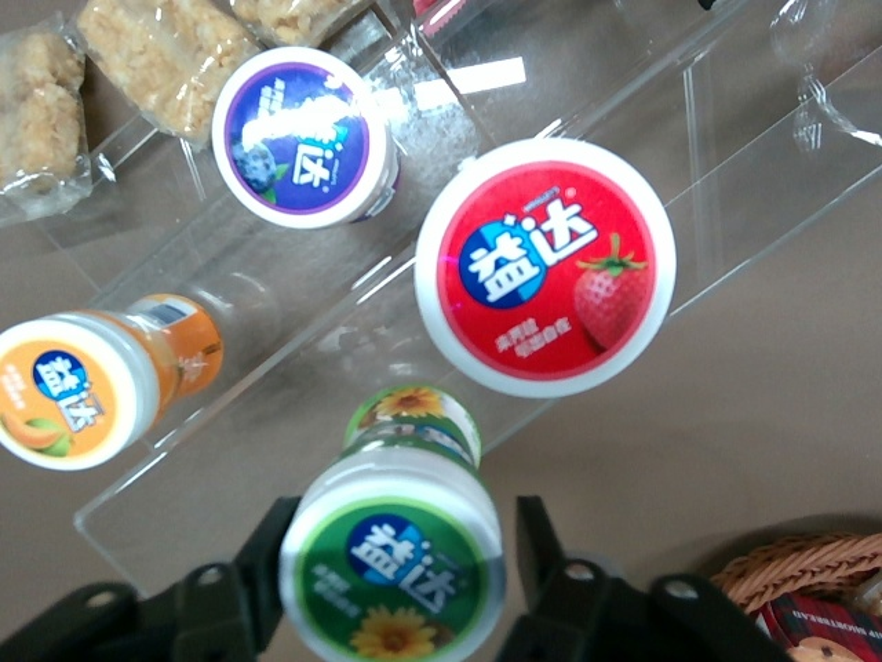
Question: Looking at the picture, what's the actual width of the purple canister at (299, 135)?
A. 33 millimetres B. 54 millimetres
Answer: B

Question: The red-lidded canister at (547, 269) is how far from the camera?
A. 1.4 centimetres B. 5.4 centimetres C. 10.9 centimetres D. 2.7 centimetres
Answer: C

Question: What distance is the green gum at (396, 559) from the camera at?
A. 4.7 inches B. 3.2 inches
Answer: A

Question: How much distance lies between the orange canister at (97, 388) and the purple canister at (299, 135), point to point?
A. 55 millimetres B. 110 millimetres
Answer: B

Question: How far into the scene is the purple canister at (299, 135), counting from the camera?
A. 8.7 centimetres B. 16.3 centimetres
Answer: B

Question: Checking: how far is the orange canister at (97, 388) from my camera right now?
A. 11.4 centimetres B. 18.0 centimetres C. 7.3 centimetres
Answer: B

